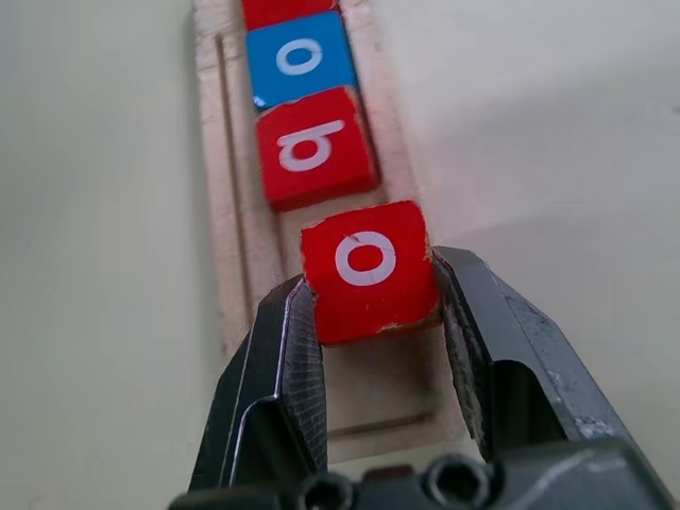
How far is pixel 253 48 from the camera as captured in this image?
0.433ft

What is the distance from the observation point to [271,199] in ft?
0.386

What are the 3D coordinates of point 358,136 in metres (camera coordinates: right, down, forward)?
(0.007, -0.034, 0.119)

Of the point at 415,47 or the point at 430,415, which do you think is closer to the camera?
the point at 430,415

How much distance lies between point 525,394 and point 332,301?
1.80 inches

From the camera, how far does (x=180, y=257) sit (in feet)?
0.396

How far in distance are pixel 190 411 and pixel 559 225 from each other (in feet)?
0.364

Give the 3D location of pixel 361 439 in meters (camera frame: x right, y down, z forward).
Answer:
(0.007, 0.045, 0.101)

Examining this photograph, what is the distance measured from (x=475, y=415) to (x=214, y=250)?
0.080 m

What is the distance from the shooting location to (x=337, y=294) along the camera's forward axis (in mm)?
95

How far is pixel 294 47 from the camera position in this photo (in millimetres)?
131

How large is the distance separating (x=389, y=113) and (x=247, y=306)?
0.232ft

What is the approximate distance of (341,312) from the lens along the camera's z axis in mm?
94

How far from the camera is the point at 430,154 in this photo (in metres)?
0.125

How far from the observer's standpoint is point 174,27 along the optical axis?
0.485 feet

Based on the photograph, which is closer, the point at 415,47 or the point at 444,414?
the point at 444,414

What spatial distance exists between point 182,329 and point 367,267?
0.055 m

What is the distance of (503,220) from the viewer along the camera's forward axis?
117 millimetres

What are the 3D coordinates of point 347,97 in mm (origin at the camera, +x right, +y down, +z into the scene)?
(4, -47, 124)
